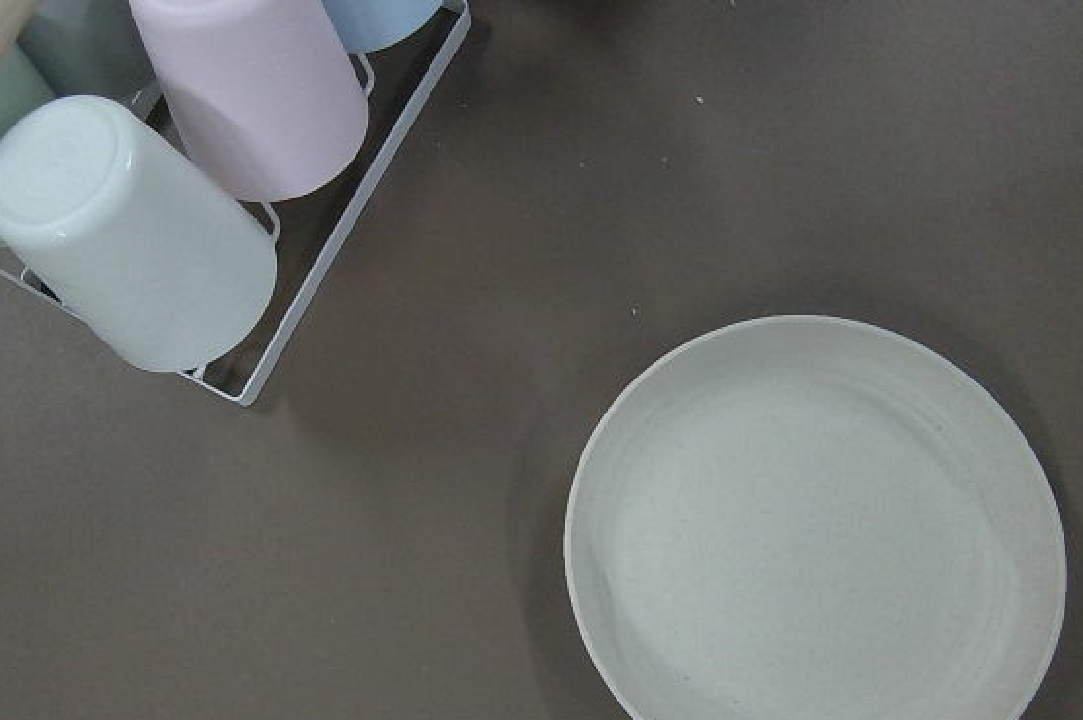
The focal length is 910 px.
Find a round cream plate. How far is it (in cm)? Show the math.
Pixel: (819, 559)
Endpoints: (565, 562), (1066, 562)
Size in pixels = 1066 - 565 = 501 px
Actual size ≈ 20.1 cm
Distance = focal length × actual size / size in pixels = 910 × 20.1 / 501 = 36.5 cm
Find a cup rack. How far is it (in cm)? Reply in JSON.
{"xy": [316, 273], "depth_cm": 43.4}
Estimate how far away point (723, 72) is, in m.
0.44
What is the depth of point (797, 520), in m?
0.39
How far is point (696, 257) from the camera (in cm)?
42.4
